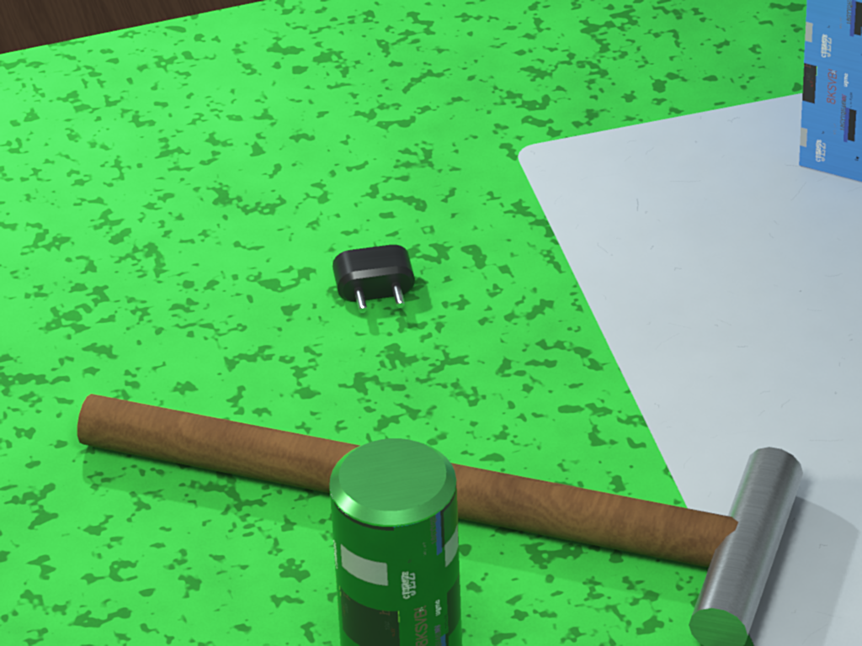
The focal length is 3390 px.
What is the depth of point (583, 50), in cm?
187.1
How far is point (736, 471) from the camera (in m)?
1.606
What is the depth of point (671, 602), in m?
1.541
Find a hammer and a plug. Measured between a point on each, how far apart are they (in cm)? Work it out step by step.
Hammer: at (503, 500), depth ≈ 156.4 cm
Plug: at (374, 274), depth ≈ 169.9 cm
Gap in the image plane ≈ 12.3 cm
Depth gap = 169.9 - 156.4 = 13.5 cm
Total distance = sqrt(gap in the image plane^2 + depth gap^2) = sqrt(12.3^2 + 13.5^2) = 18.3 cm
